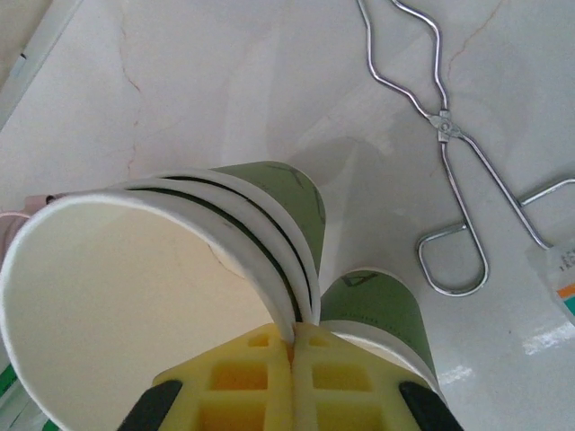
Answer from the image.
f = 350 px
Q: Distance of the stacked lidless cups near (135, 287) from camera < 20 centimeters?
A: Yes.
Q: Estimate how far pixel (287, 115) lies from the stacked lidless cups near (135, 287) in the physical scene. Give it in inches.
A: 6.1 inches.
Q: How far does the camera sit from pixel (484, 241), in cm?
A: 21.8 centimeters.
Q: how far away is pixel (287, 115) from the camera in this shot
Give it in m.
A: 0.241 meters.
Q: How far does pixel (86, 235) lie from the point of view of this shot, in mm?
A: 111 millimeters.
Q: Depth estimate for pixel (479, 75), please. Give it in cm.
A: 19.9 centimeters.
